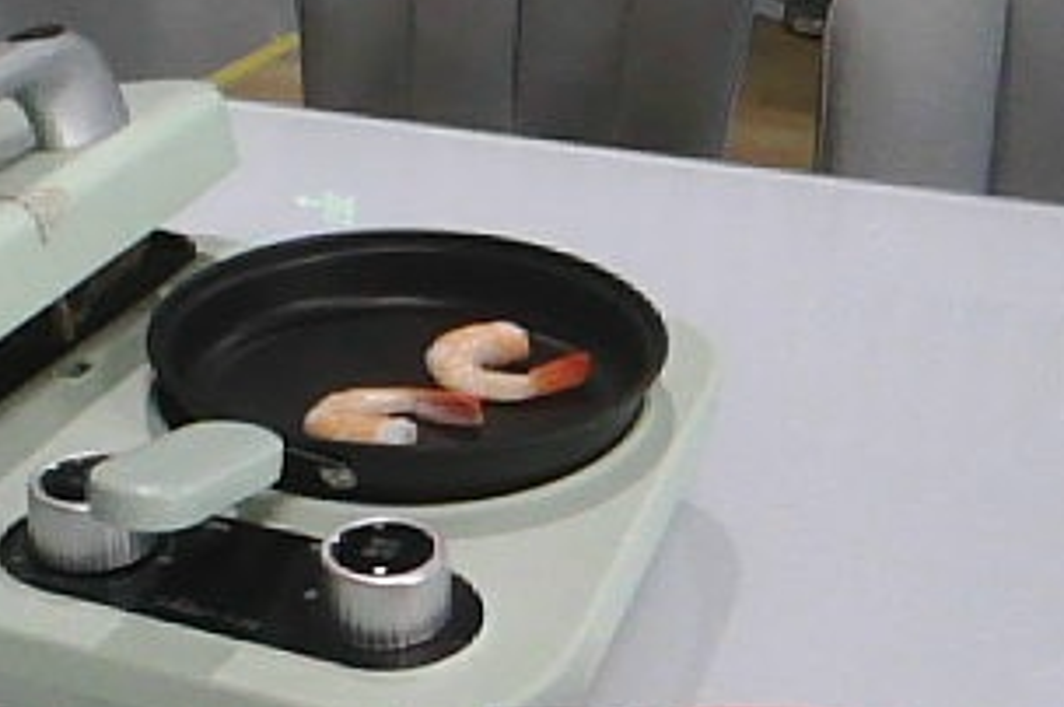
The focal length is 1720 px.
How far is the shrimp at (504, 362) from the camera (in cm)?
55.6
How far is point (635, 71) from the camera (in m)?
1.79
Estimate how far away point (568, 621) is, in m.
0.43
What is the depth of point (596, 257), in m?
0.80
